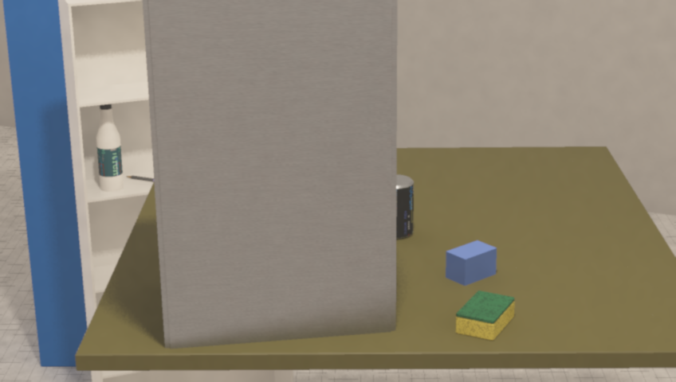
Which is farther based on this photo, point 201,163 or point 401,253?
point 401,253

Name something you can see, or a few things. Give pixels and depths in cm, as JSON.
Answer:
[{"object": "block", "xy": [470, 263], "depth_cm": 217.7}]

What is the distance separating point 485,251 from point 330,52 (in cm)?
54.4

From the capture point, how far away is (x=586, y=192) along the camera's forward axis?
2622 millimetres

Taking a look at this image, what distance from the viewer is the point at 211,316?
1.960m

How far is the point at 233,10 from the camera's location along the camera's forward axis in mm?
1803

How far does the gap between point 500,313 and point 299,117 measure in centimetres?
45.9

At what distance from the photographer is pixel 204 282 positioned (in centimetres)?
193.8

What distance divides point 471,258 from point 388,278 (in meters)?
0.246

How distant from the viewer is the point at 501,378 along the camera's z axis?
3.803 m

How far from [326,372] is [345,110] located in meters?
2.092

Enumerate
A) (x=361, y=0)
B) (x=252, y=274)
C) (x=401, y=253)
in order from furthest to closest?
(x=401, y=253) > (x=252, y=274) > (x=361, y=0)

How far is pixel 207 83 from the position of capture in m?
1.833

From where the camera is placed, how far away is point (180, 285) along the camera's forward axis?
6.346 feet

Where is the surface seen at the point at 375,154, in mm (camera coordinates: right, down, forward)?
(57, -56, 1909)

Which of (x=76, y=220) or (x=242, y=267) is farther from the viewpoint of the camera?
(x=76, y=220)

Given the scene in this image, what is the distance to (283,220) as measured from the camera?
192.3 cm

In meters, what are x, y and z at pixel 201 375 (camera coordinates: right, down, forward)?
(-0.394, 0.532, 3.591)
